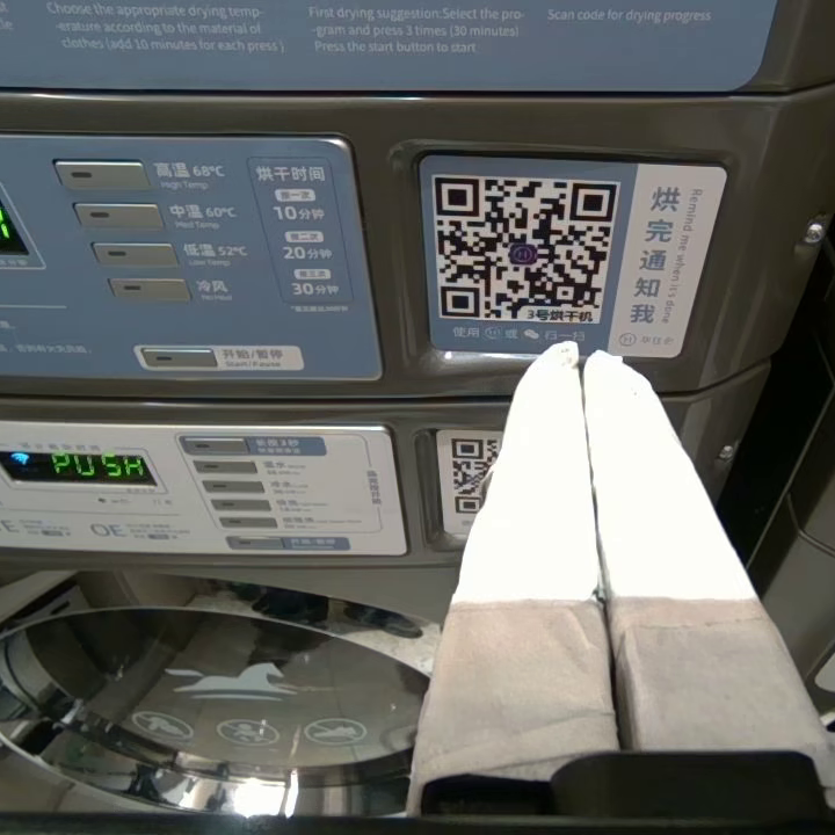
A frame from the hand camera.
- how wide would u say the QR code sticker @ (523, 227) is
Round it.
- about 6cm
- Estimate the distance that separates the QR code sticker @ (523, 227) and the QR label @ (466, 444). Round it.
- about 12cm
